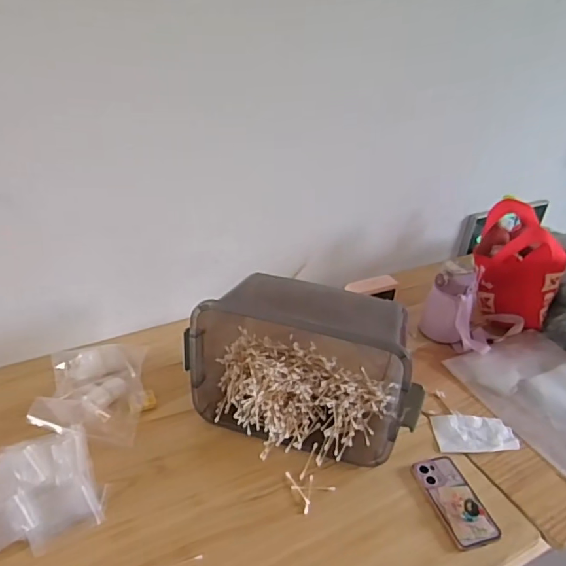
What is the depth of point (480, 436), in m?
0.94
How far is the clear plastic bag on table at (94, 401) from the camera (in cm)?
95.0
